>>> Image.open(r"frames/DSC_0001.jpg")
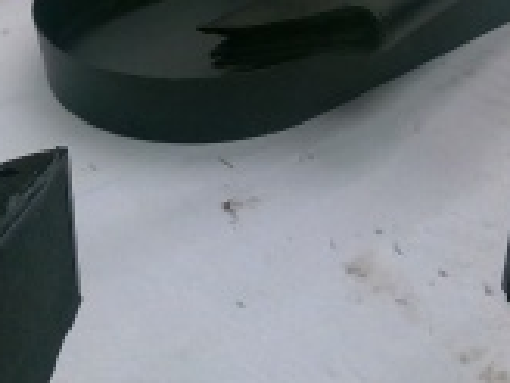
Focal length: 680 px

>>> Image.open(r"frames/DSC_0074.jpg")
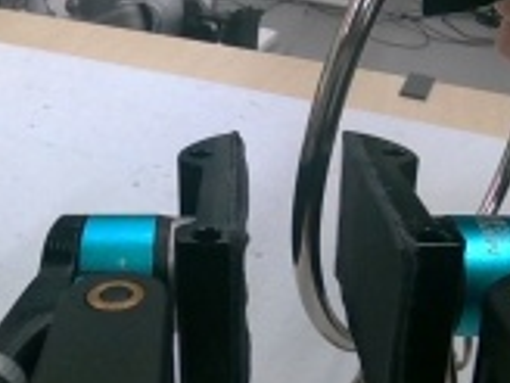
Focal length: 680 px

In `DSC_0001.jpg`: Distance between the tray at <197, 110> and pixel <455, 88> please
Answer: 4.5 inches
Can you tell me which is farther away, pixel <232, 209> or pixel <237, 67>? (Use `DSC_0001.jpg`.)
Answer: pixel <237, 67>
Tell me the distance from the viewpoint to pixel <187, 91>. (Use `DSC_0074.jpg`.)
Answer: 17.8 inches
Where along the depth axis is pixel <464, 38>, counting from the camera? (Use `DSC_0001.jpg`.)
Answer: 12.4 inches
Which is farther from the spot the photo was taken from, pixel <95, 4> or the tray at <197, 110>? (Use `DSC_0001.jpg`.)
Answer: pixel <95, 4>
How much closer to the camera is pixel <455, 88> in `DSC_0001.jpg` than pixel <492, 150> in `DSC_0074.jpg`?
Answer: 5.0 inches
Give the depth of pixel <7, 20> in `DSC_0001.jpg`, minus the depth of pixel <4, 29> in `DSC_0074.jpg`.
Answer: -8.4 inches
